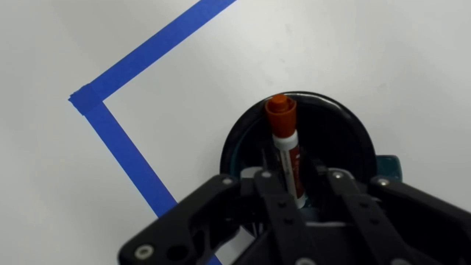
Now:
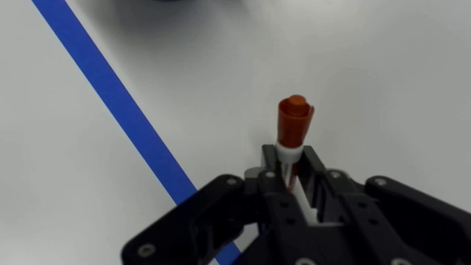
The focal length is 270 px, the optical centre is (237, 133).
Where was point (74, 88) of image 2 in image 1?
out of view
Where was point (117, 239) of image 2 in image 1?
out of view
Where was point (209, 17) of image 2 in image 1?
hidden
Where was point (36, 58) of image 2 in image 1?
out of view
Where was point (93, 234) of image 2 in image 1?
out of view
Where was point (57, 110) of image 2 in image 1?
out of view
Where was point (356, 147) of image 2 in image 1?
out of view
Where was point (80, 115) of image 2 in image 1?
out of view
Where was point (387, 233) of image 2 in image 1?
on the gripper
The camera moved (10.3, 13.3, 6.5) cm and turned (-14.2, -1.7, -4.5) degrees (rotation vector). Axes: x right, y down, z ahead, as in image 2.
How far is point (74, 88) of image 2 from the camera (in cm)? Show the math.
Match in image 1: out of view, so can't triangulate
Depth: about 23.1 cm
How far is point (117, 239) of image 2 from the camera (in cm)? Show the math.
Match in image 1: out of view, so can't triangulate
Depth: about 25.6 cm
